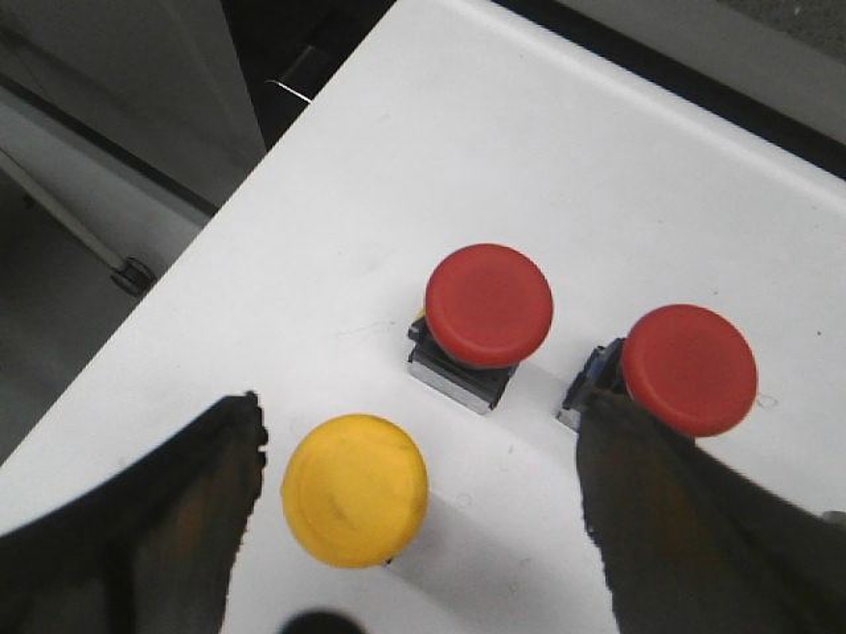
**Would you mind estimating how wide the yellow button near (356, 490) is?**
About 3.8 cm, judging by the image.

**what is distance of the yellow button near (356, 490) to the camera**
Estimated at 16.9 cm.

